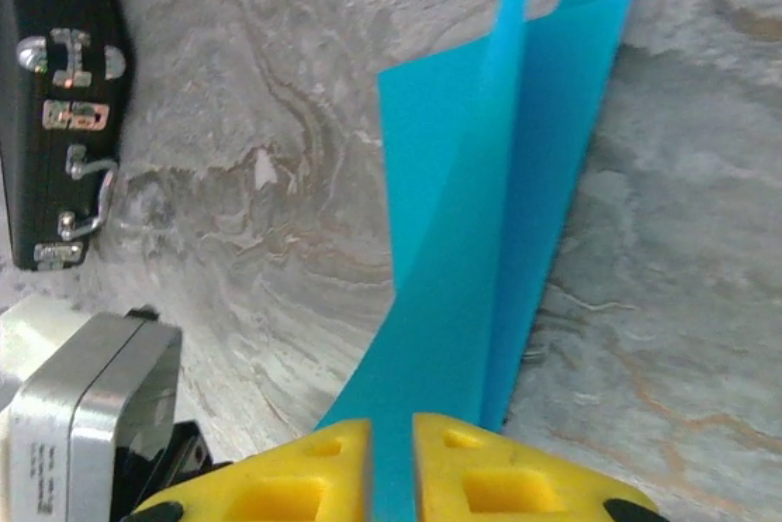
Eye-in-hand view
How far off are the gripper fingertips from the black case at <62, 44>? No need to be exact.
The fingertips are 15 inches from the black case at <62, 44>.

